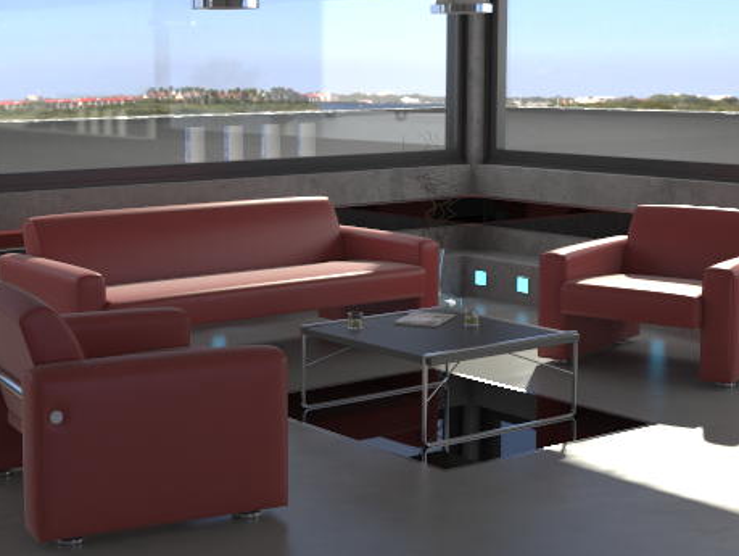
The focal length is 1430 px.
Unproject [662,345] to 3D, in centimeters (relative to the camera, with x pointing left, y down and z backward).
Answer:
(-182, 42, -919)

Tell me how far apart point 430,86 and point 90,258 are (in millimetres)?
3877

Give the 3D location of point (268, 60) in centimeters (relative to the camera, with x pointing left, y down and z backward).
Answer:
(73, -157, -1022)

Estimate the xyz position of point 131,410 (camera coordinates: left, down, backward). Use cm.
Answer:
(88, 49, -524)

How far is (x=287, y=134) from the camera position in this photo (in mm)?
10407

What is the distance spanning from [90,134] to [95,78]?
0.38 m

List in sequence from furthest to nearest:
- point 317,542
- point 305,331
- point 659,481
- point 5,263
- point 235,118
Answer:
1. point 235,118
2. point 5,263
3. point 305,331
4. point 659,481
5. point 317,542

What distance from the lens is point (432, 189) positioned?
399 inches

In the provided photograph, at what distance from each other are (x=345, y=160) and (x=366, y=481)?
4.89 m

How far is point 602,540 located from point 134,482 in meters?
1.76

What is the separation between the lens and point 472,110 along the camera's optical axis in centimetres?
1138

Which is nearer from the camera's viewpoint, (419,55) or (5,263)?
(5,263)

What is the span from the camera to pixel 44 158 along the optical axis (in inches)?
360

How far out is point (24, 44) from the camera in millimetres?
8970

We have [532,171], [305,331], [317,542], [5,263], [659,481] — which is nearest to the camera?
[317,542]

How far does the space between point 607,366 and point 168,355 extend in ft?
12.5

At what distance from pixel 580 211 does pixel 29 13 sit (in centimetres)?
424

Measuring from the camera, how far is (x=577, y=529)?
18.3 feet

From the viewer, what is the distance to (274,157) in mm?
10362

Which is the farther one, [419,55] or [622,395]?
[419,55]

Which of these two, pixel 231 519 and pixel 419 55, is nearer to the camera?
pixel 231 519

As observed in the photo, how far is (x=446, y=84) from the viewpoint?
11359 millimetres

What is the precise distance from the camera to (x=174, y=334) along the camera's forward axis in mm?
6376
